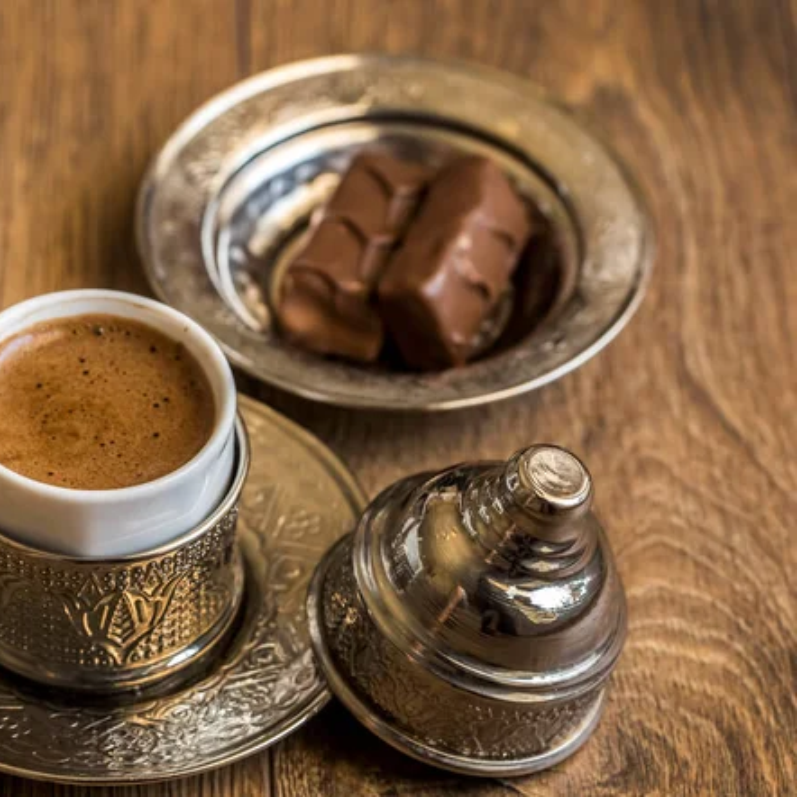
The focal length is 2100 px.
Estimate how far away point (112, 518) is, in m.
0.409
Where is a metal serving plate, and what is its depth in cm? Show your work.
Location: (302, 161)
Opposite edges: (143, 193), (651, 240)
Size in pixels = √((651 - 143)² + (240 - 193)²) = 510 px
True size ≈ 13.6 cm
Depth = focal length · true size / size in pixels = 2100 · 13.6 / 510 = 56.0 cm
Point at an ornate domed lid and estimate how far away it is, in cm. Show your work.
Location: (494, 572)
Opposite edges: (361, 522), (624, 619)
Size in pixels = √((624 - 361)² + (619 - 522)²) = 280 px
True size ≈ 5.6 cm
Depth = focal length · true size / size in pixels = 2100 · 5.6 / 280 = 42.0 cm
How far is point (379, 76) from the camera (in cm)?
58.8
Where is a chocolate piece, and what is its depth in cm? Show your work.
Location: (453, 264)
Opposite edges: (412, 366), (494, 164)
Size in pixels = √((494 - 412)² + (366 - 164)²) = 218 px
True size ≈ 5.5 cm
Depth = focal length · true size / size in pixels = 2100 · 5.5 / 218 = 53.0 cm
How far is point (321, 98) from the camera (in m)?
0.581
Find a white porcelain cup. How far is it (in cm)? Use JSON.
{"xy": [92, 507], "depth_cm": 40.5}
